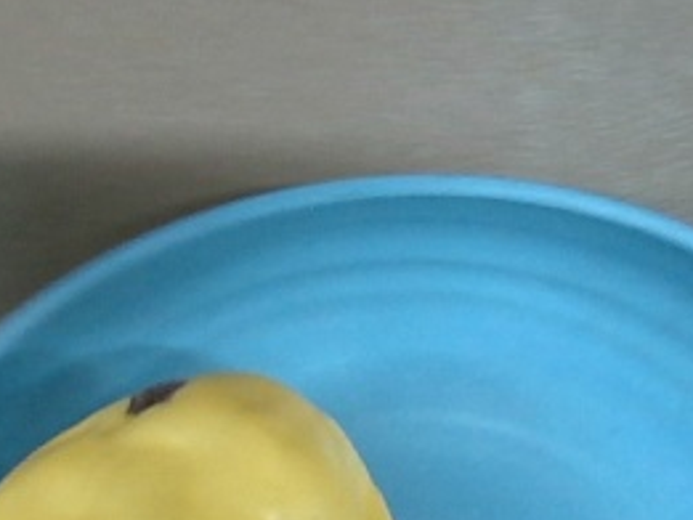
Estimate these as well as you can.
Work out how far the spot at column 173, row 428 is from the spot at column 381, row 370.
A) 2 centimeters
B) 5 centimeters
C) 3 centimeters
B
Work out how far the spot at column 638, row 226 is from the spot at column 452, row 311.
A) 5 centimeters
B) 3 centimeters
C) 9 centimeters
B
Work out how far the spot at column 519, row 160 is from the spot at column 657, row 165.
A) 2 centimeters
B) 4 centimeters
A
